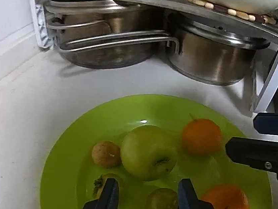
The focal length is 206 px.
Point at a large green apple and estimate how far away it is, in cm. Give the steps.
Location: (148, 153)
Opposite edges: (120, 153), (176, 153)
Size in pixels = 176 − 120 = 56 px
Physical size ≈ 4.7 cm
Distance from the camera = focal length × physical size / size in pixels = 206 × 4.7 / 56 = 17.3 cm
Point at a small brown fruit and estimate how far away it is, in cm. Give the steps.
Location: (106, 154)
Opposite edges: (106, 140), (106, 168)
Size in pixels = 168 − 140 = 28 px
Physical size ≈ 2.5 cm
Distance from the camera = focal length × physical size / size in pixels = 206 × 2.5 / 28 = 18.4 cm
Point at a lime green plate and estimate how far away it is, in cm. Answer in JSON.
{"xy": [71, 172], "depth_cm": 18.2}
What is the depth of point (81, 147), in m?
0.201
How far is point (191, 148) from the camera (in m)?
0.197
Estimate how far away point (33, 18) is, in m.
0.285
